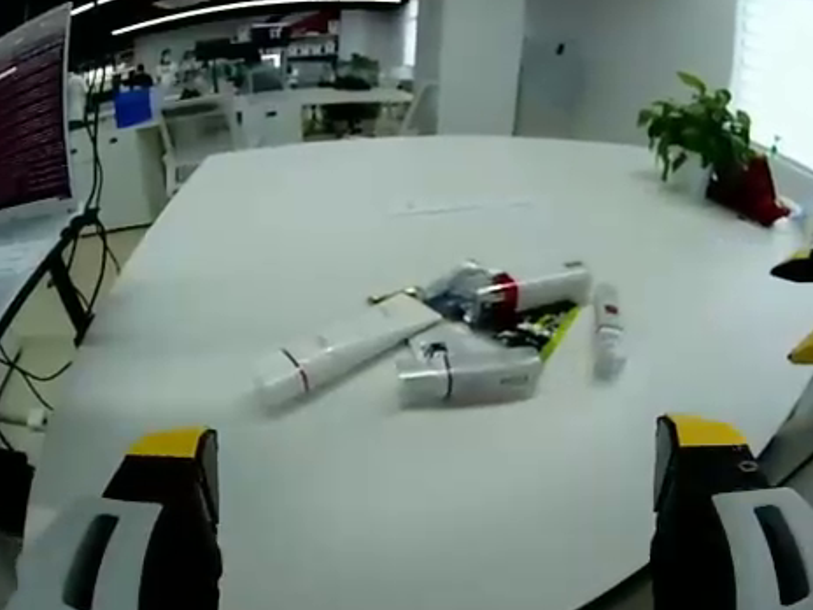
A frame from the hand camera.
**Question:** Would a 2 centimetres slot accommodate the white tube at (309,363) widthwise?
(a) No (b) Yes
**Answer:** (a)

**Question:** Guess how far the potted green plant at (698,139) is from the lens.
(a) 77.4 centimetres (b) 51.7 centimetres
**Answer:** (a)

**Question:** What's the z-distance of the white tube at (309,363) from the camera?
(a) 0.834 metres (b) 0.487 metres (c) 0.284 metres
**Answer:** (c)

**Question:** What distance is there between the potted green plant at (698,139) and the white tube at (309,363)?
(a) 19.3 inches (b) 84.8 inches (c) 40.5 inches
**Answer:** (c)

